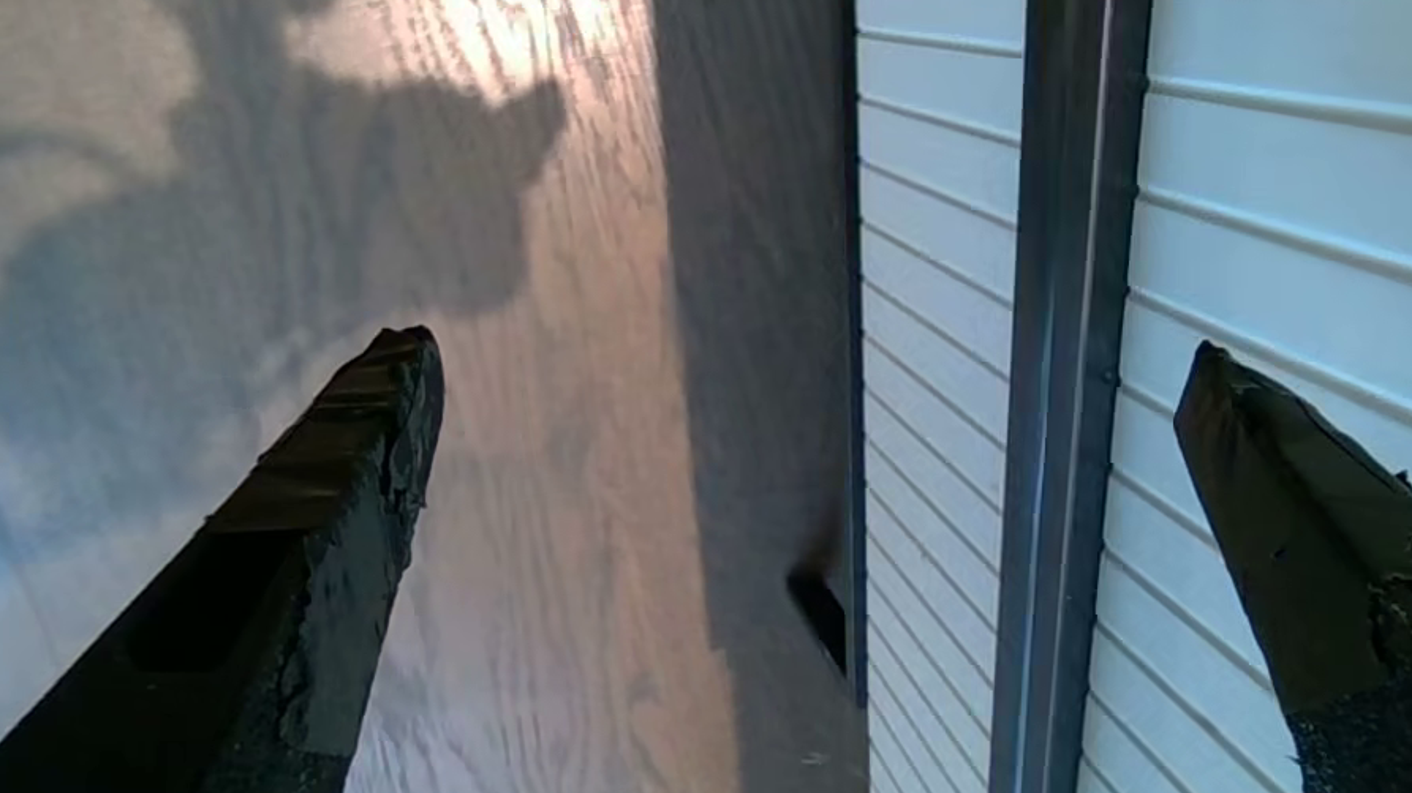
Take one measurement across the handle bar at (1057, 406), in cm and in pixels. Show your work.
Actual size ≈ 2.4 cm
Edge pixels: (1009, 404), (1113, 409)
Size in pixels = √((1113 - 1009)² + (409 - 404)²) = 104 px
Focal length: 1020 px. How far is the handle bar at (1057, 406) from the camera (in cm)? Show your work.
Distance from the camera = focal length · actual size / size in pixels = 1020 · 2.4 / 104 = 23.5 cm
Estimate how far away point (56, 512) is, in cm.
44.0
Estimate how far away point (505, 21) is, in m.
0.418
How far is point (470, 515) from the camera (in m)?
0.496
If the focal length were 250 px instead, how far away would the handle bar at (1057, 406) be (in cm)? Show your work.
Distance from the camera = focal length · actual size / size in pixels = 250 · 2.4 / 104 = 5.8 cm
